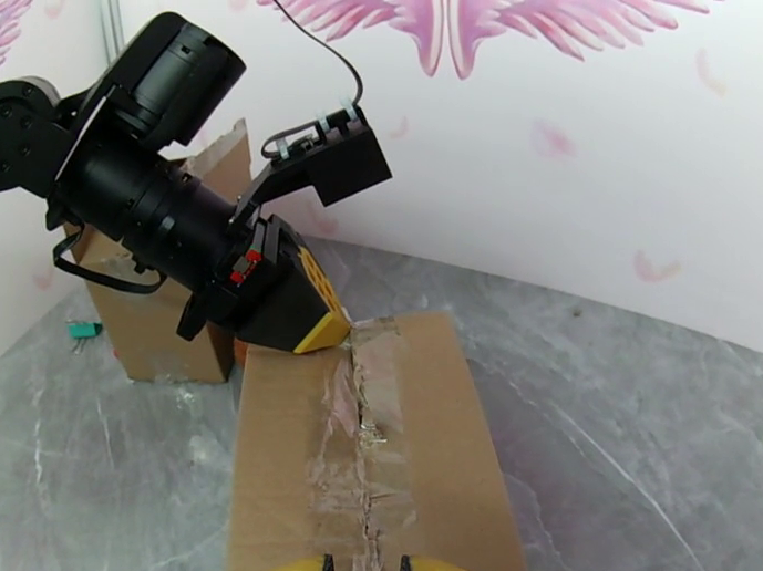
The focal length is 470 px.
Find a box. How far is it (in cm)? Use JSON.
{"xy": [367, 458], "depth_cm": 23.0}
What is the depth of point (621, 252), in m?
0.51
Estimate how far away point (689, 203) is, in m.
0.43
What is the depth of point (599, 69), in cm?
39.5
